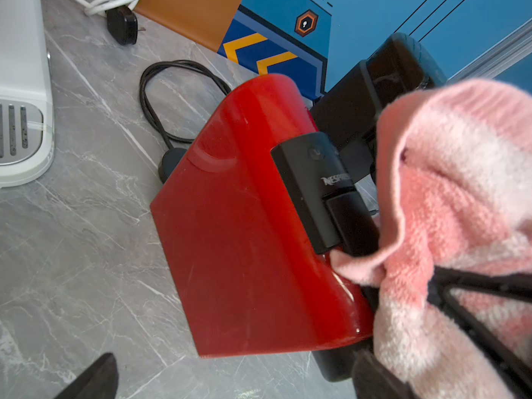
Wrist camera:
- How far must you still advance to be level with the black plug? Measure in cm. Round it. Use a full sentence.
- The remaining forward travel before the fingers are even with the black plug is 38 cm.
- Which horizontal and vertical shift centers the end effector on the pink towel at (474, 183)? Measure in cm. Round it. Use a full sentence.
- To aim the arm at the pink towel, jog it 10 cm right and 5 cm up.
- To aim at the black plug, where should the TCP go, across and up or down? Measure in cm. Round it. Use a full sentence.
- The gripper is lined up with the black plug once it moves 16 cm left and 15 cm up.
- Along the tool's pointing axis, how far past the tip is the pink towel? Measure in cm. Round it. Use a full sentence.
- In the gripper's forward direction, the gap from the tips to the pink towel measures 4 cm.
